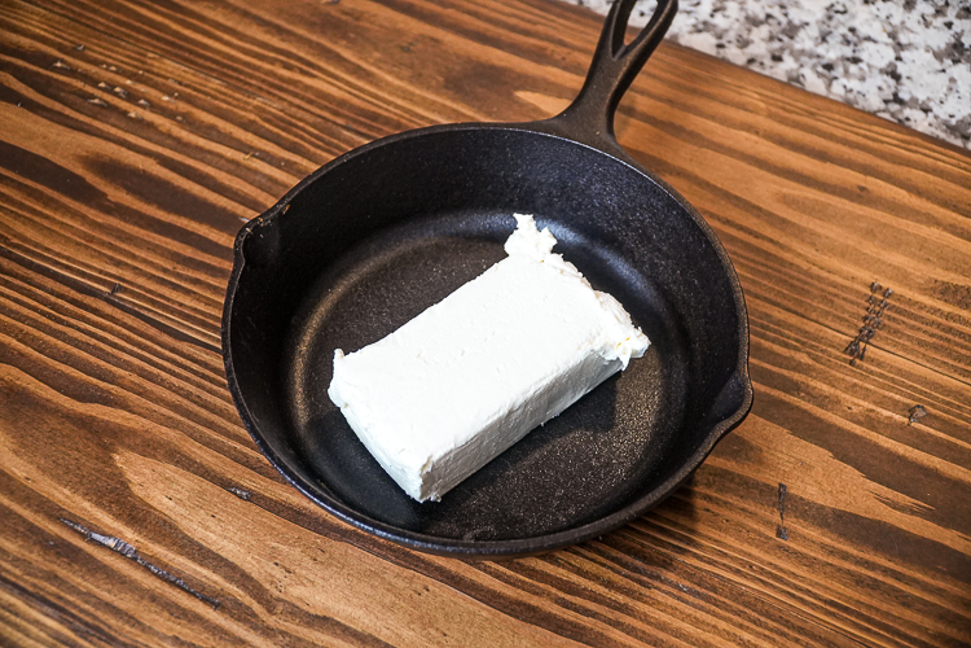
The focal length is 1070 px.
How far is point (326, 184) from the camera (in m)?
0.45
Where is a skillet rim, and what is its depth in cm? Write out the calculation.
Location: (490, 544)
Opposite edges: (222, 331), (750, 401)
Size in pixels = √((750 − 222)² + (401 − 331)²) = 533 px
Real size ≈ 18.1 cm
Depth = focal length × real size ÷ size in pixels = 1070 × 18.1 ÷ 533 = 36.3 cm
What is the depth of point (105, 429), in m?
0.42
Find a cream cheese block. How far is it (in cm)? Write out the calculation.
Location: (483, 367)
Opposite edges: (364, 442), (600, 292)
Size in pixels = √((600 − 364)² + (442 − 292)²) = 280 px
Real size ≈ 10.9 cm
Depth = focal length × real size ÷ size in pixels = 1070 × 10.9 ÷ 280 = 41.7 cm
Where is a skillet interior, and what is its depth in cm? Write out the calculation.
Location: (434, 250)
Opposite edges: (232, 289), (741, 371)
Size in pixels = √((741 − 232)² + (371 − 289)²) = 516 px
Real size ≈ 22.0 cm
Depth = focal length × real size ÷ size in pixels = 1070 × 22.0 ÷ 516 = 45.6 cm
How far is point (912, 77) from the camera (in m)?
0.58
